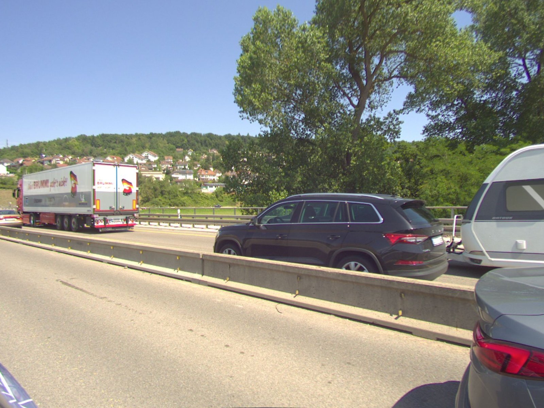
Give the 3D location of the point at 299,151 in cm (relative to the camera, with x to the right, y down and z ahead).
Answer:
(265, -486, 3246)

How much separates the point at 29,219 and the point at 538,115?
50.1 meters

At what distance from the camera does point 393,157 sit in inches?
977

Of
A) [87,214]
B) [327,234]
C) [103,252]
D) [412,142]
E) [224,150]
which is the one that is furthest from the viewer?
[412,142]

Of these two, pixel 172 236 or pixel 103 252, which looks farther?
pixel 172 236

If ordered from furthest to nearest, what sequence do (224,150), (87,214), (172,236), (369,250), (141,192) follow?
1. (224,150)
2. (141,192)
3. (87,214)
4. (172,236)
5. (369,250)

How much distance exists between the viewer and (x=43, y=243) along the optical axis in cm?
1229

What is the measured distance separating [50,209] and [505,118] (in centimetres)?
4519

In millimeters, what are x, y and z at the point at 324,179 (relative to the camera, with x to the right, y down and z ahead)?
(5515, -2470, 35479)

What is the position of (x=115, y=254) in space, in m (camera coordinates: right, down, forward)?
(-3.99, 1.24, 8.61)

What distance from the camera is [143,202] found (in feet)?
65.3

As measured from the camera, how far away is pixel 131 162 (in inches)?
766

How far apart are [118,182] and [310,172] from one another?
16443 mm

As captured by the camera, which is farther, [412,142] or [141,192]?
[412,142]

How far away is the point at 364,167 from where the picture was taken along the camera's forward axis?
86.5ft

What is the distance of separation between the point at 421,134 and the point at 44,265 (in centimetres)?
4238

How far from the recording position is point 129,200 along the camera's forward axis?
19.3 meters

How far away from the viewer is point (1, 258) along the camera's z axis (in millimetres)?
10154

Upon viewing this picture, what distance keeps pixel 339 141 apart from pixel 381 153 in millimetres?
3200

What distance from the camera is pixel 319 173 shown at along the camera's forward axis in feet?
98.9

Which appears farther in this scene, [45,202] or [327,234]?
[45,202]

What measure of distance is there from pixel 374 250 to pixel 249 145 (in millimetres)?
25751

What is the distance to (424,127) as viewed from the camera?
42412mm
